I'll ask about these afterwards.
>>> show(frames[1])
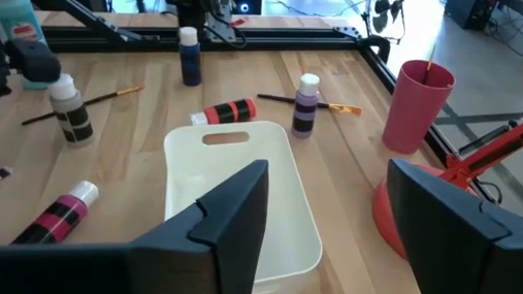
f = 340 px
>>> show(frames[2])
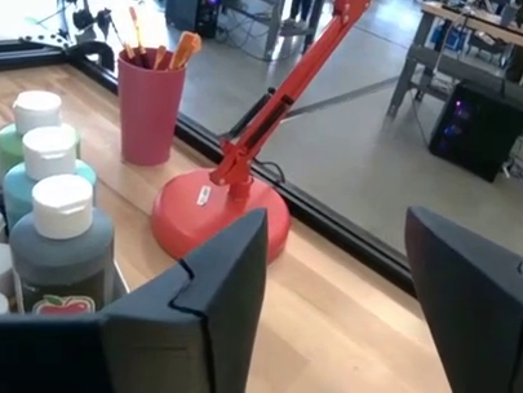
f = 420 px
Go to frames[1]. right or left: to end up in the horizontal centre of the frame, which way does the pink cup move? Left
